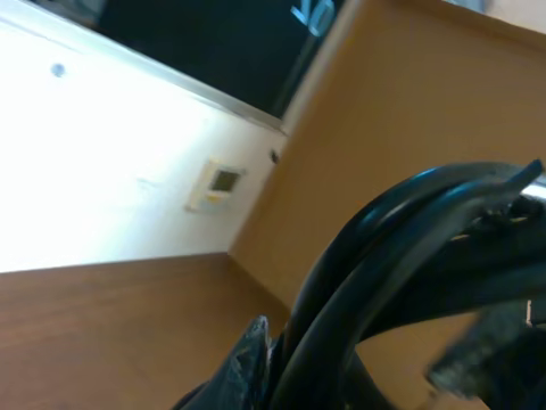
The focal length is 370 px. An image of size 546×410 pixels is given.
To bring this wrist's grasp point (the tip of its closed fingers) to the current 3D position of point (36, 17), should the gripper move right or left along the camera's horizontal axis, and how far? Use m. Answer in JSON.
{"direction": "left", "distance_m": 0.295}

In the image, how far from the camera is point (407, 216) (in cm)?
7.2

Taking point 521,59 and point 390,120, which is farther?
point 390,120

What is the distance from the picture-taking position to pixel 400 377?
2.610 feet

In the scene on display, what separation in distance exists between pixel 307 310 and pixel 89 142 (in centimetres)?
60.8

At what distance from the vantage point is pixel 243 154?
2.903 feet

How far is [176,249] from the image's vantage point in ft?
2.944

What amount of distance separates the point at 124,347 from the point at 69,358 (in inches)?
3.13

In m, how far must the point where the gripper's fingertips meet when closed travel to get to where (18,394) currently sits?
0.510

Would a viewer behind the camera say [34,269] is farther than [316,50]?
No

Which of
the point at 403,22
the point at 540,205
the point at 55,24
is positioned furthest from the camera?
the point at 403,22

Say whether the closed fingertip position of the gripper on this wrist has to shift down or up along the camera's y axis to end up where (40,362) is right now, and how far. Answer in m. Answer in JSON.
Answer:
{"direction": "down", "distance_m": 0.173}

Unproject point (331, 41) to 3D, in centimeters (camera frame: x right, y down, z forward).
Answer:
(15.1, -41.8, 93.5)

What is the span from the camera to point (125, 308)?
0.673 meters

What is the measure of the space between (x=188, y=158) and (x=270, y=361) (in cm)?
72.4

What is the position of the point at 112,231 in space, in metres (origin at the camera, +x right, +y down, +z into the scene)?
(-0.304, 0.051, 0.724)

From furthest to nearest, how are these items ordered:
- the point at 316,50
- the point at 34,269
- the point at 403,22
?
the point at 316,50 > the point at 403,22 > the point at 34,269

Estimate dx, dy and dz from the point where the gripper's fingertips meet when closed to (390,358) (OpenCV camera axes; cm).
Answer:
(26.0, 31.1, 71.6)

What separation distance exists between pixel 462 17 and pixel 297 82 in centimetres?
40.6

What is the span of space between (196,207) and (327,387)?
81.6 centimetres

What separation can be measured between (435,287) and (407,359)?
832 mm

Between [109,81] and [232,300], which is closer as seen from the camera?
[109,81]

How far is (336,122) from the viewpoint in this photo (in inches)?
36.13

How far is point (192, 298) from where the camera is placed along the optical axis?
79.2 cm

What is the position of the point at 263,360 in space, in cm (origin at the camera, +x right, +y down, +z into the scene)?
(-0.2, 3.0, 7.1)

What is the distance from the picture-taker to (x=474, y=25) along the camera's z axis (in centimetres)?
74.0

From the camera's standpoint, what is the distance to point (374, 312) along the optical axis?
6.9 cm
